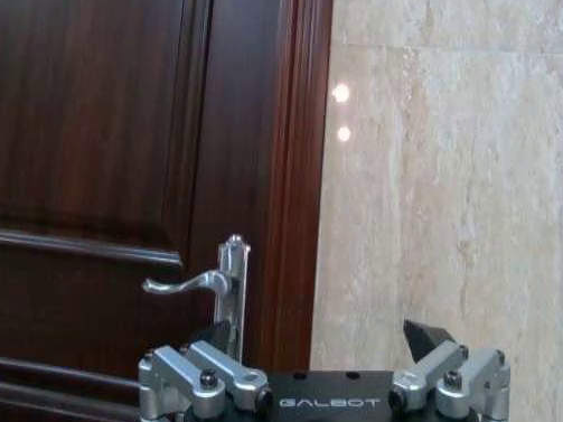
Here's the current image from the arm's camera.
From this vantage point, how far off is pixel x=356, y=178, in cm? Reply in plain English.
The camera is separated from pixel x=356, y=178 by 36.6 cm.
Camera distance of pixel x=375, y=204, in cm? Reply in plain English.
In camera coordinates, pixel x=375, y=204 has a depth of 35.9 cm.
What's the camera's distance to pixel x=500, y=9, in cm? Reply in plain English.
From where the picture was taken, pixel x=500, y=9 is about 35.1 cm away.
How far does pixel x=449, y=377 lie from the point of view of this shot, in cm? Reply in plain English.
Relative to the camera, pixel x=449, y=377 sits at a depth of 12.0 cm.
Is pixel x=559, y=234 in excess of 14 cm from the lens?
yes
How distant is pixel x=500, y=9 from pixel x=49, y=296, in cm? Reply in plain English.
Pixel x=49, y=296 and pixel x=500, y=9 are 61.6 cm apart.
